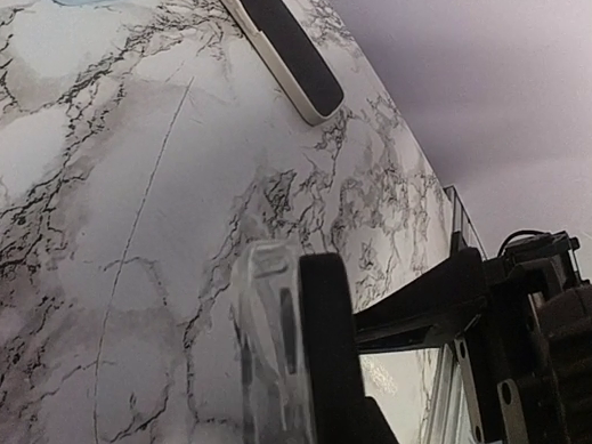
the spot at pixel (x=440, y=279) camera distance	128 millimeters.
the spot at pixel (x=58, y=378) vs the spot at pixel (x=254, y=72) farther	The spot at pixel (x=254, y=72).
real distance the spot at pixel (x=254, y=72) to the spot at pixel (x=372, y=137)	162 millimeters.
the spot at pixel (x=3, y=119) observed depth	110 millimeters.
camera distance the spot at pixel (x=480, y=116) minus the spot at pixel (x=372, y=137)	149 millimeters.
the spot at pixel (x=568, y=25) depth	398 millimeters.
the spot at pixel (x=440, y=279) / the spot at pixel (x=480, y=116) distance	486 millimeters.
Euclidean the spot at pixel (x=3, y=119)–the spot at pixel (x=58, y=378)	92 millimeters.
